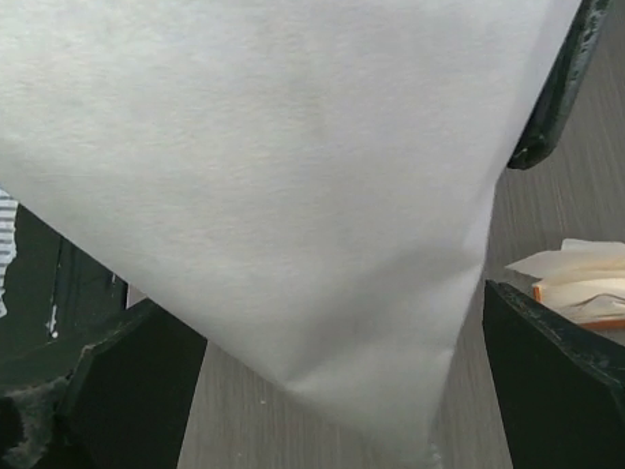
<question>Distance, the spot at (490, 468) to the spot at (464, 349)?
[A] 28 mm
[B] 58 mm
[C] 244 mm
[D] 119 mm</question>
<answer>D</answer>
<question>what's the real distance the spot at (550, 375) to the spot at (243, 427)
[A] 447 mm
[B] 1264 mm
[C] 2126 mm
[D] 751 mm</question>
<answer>A</answer>
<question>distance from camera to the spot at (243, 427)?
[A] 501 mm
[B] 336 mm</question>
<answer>A</answer>
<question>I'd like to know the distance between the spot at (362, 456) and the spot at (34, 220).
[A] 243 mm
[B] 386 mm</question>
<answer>B</answer>
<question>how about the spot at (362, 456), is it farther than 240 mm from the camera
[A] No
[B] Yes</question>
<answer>B</answer>
